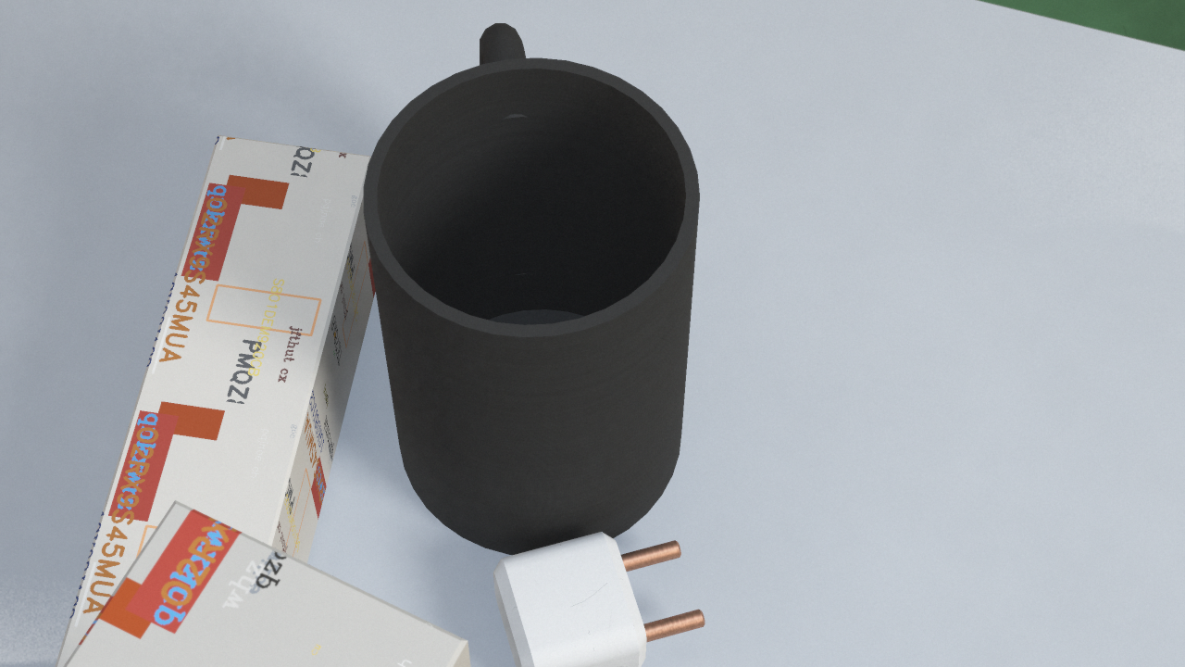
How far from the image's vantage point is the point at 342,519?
565 millimetres

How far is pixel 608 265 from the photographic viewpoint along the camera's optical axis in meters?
0.56

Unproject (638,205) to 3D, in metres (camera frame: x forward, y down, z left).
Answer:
(0.531, -0.030, -0.011)

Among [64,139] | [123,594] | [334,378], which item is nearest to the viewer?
[123,594]

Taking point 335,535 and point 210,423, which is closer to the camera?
point 210,423

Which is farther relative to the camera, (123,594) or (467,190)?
(467,190)

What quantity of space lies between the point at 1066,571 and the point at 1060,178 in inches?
4.68

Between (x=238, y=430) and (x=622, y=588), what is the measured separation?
98 mm

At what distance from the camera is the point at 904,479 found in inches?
22.50

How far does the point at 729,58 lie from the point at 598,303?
0.10 m

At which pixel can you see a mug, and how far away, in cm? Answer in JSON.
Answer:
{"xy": [530, 243], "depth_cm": 56.4}

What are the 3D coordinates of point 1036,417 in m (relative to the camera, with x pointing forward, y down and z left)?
(0.581, 0.022, -0.115)

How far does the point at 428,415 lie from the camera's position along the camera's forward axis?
20.32 inches

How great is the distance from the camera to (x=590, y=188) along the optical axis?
539 mm

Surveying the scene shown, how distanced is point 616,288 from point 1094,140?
5.92 inches

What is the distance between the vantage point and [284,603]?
37.3 cm

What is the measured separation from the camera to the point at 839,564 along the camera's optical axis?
0.56 meters

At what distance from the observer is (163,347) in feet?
1.77
